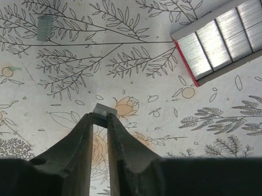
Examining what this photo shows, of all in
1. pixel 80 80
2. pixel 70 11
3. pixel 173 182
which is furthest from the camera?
pixel 80 80

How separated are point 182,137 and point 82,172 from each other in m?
0.13

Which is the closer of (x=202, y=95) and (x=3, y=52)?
(x=3, y=52)

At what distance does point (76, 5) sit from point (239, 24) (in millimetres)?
100

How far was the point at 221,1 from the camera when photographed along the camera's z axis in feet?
0.48

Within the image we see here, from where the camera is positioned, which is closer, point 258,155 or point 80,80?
point 80,80

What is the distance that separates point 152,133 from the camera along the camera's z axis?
7.54 inches

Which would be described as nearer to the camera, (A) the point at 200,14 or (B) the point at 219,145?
(A) the point at 200,14

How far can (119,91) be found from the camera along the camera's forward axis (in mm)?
171

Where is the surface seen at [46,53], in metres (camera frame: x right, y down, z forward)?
(-0.058, -0.031, 0.153)

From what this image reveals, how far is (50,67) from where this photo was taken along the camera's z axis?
15.8 centimetres

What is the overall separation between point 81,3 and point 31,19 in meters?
0.03

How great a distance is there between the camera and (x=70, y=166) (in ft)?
0.22

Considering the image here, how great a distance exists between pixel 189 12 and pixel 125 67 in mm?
53

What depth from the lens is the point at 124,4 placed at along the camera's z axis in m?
0.14

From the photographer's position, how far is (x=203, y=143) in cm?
19.9

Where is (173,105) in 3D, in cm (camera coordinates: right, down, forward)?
(3.1, 0.5, 17.9)

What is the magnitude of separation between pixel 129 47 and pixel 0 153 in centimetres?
14.6

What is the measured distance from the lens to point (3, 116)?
0.17m

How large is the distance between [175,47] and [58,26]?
78 millimetres

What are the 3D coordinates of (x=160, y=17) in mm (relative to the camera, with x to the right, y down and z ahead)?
(18, -51, 147)

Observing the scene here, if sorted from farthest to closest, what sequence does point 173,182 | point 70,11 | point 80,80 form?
point 80,80 > point 70,11 > point 173,182

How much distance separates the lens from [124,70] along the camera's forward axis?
0.16 meters
